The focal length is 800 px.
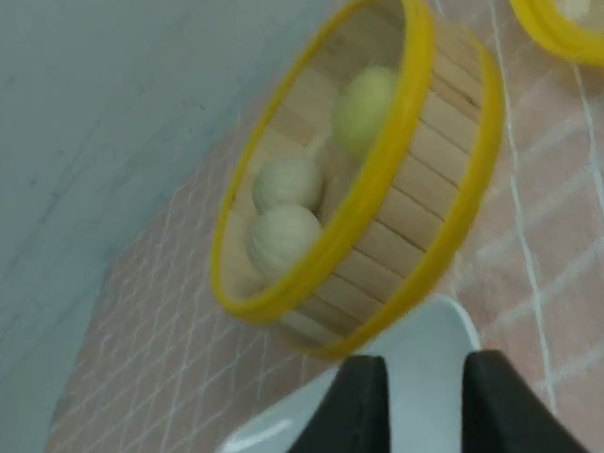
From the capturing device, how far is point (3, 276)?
1.215 meters

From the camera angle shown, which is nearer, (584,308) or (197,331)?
(584,308)

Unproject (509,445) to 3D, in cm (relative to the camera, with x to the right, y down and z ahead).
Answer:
(2.2, 2.4, 8.6)

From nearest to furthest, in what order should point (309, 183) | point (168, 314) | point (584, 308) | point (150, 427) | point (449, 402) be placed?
point (584, 308), point (449, 402), point (309, 183), point (150, 427), point (168, 314)

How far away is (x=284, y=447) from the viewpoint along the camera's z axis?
0.470m

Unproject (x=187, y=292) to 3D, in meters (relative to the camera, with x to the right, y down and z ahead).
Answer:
(-0.110, 0.064, 0.800)

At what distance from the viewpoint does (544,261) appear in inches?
14.05

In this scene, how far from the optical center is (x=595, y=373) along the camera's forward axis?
30.3 centimetres

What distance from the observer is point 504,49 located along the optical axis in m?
0.469

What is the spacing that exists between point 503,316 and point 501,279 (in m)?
0.020

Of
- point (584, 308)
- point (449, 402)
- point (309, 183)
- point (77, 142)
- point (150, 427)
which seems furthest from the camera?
point (77, 142)

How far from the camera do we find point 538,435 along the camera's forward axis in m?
0.088

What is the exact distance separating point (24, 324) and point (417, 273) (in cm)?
100.8

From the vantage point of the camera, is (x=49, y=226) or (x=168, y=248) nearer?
(x=168, y=248)

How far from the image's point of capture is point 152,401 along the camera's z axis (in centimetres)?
74.3

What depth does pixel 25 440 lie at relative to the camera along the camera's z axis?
3.571ft

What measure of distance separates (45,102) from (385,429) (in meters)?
0.934

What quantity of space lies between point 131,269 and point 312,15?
0.405 meters

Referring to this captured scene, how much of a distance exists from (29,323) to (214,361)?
72.5 centimetres

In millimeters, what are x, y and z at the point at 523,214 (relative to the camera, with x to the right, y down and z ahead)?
(108, -6, 384)

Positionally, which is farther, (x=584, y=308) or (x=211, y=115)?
(x=211, y=115)

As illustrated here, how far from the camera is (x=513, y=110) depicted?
43.3 cm

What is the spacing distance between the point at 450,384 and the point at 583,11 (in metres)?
0.200
